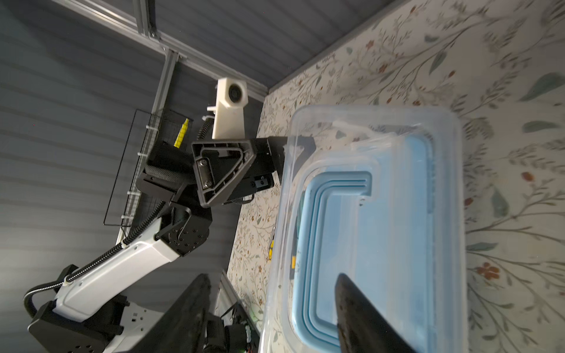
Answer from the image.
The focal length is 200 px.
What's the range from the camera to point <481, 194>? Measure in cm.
About 22.0 centimetres
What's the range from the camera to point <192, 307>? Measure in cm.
About 7.4 centimetres
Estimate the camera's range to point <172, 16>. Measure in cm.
About 59.0 centimetres
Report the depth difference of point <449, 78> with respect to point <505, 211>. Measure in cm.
About 6.9 centimetres
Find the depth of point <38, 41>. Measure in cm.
About 55.8 centimetres
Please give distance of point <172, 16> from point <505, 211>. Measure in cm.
About 81.2 centimetres
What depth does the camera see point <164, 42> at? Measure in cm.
About 68.3 centimetres
